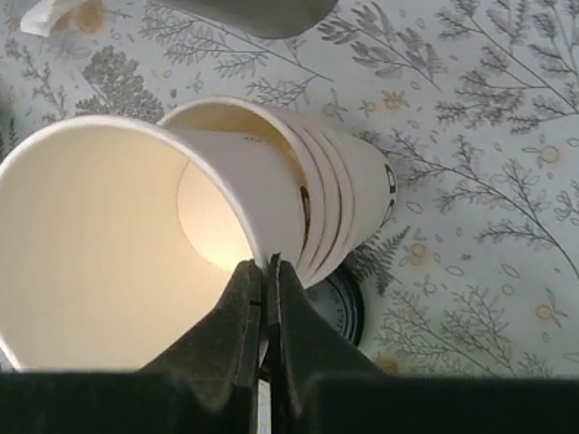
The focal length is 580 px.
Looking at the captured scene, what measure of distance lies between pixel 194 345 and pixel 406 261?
0.289 meters

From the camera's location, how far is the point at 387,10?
13.88 inches

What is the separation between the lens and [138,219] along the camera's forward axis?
214 millimetres

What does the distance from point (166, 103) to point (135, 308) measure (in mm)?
264

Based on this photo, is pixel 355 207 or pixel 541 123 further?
pixel 541 123

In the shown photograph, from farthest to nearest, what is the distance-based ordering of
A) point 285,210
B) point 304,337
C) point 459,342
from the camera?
point 459,342, point 285,210, point 304,337

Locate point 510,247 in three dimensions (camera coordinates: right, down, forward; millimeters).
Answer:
(128, 17, 337)

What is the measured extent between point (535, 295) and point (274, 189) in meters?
0.221

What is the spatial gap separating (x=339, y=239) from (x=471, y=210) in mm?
135

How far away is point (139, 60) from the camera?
44.0cm

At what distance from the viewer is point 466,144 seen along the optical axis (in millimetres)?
341

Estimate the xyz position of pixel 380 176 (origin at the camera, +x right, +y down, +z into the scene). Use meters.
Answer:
(0.052, -0.023, 0.332)

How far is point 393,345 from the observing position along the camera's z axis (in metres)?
0.375

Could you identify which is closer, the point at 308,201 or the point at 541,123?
the point at 308,201

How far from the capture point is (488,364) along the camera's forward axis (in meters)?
0.350

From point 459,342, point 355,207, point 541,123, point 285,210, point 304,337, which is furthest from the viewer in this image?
point 459,342

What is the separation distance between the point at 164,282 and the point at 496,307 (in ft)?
0.700

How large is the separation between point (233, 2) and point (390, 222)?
16.3 cm

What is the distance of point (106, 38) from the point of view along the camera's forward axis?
17.80 inches

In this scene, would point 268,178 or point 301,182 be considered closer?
point 268,178

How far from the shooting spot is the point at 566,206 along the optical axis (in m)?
0.322

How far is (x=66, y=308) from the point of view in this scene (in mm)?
181

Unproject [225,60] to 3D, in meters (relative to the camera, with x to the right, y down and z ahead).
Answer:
(-0.046, -0.111, 0.407)
